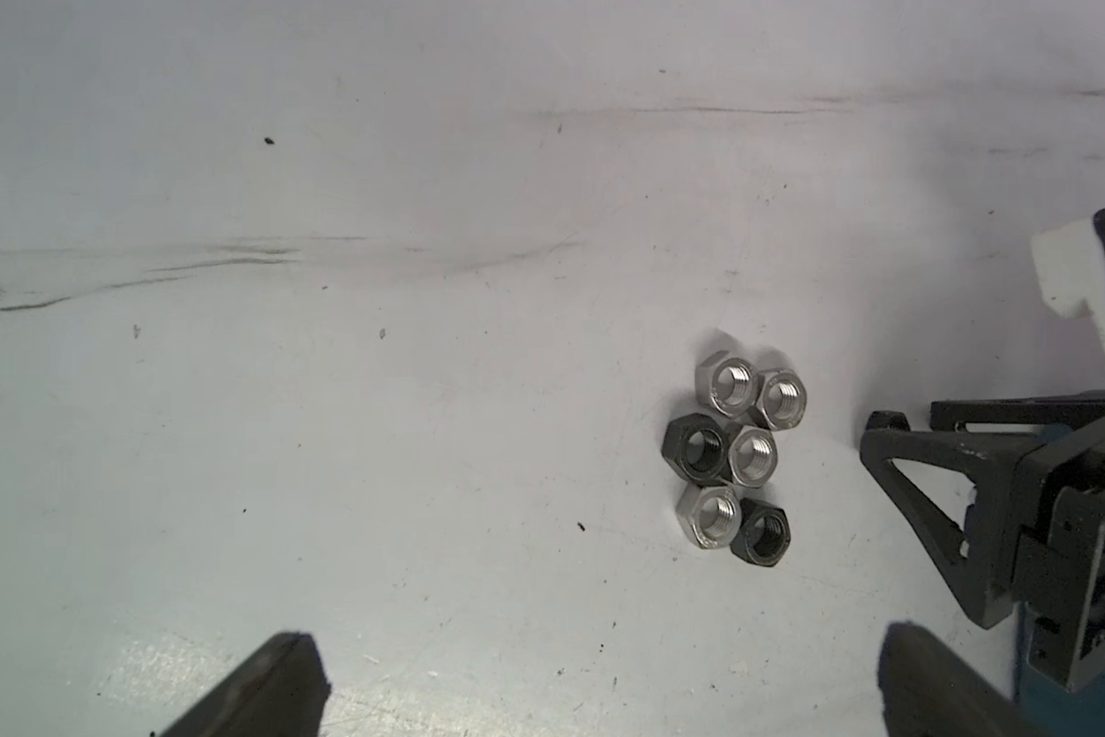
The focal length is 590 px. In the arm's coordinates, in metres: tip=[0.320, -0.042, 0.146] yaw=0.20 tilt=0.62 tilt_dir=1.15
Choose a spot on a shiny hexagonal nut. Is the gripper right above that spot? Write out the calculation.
Shiny hexagonal nut: pixel (726, 381)
Going straight down, the gripper lands at: (442, 474)
Error right in the picture ≈ 0.120 m
Error up in the picture ≈ 0.027 m
Picture right, in the arm's axes = (cos(yaw), sin(yaw)) = (cos(0.20), sin(0.20)) = (0.980, 0.199)
Picture up, in the arm's axes = (-sin(yaw), cos(yaw)) = (-0.199, 0.980)
Move = error right * picture right + error up * picture up = 0.120 * (0.980, 0.199) + 0.027 * (-0.199, 0.980) = (0.112, 0.050) m
Goal = tip + move = (0.320, -0.042) + (0.112, 0.050) = (0.432, 0.008) m
Length of the move = sqrt(0.112^2 + 0.050^2) = 0.123 m
Lined up (within 0.02 m)? 0.123 >= 0.02, so no
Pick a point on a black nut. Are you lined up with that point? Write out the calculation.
Black nut: pixel (697, 443)
Going straight down, the gripper lands at: (442, 474)
Error right in the picture ≈ 0.106 m
Error up in the picture ≈ 0.003 m
Picture right, in the arm's axes = (cos(yaw), sin(yaw)) = (cos(0.20), sin(0.20)) = (0.980, 0.199)
Picture up, in the arm's axes = (-sin(yaw), cos(yaw)) = (-0.199, 0.980)
Move = error right * picture right + error up * picture up = 0.106 * (0.980, 0.199) + 0.003 * (-0.199, 0.980) = (0.103, 0.024) m
Goal = tip + move = (0.320, -0.042) + (0.103, 0.024) = (0.423, -0.018) m
Length of the move = sqrt(0.103^2 + 0.024^2) = 0.106 m
Lined up (within 0.02 m)? 0.106 >= 0.02, so no
